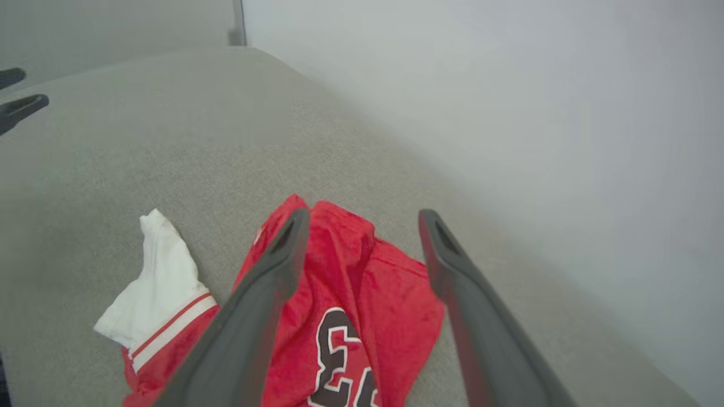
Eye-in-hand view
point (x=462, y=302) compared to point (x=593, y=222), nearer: Point (x=462, y=302).
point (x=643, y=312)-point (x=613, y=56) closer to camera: Point (x=613, y=56).
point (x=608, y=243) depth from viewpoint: 45.2 centimetres.
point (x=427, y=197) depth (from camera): 41.9 centimetres.
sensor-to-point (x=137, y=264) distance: 27.5 centimetres.
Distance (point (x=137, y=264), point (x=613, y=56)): 62.6 centimetres.
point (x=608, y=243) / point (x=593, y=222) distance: 4.4 centimetres.
